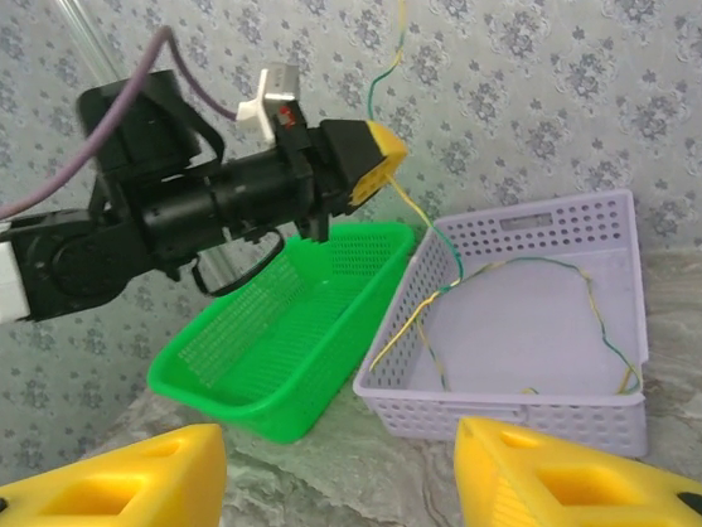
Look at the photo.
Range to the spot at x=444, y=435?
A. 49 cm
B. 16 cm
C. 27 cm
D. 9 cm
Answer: A
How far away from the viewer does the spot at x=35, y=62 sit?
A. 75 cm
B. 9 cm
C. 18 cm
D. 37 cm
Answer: A
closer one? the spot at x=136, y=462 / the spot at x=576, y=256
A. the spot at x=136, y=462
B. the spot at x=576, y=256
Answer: A
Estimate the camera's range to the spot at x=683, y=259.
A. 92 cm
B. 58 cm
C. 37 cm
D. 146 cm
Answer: B
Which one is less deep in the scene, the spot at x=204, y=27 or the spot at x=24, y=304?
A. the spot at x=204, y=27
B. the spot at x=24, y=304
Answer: B
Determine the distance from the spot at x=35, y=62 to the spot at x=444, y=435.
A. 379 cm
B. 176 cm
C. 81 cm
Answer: C
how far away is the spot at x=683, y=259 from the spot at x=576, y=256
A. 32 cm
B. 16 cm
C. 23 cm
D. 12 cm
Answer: D
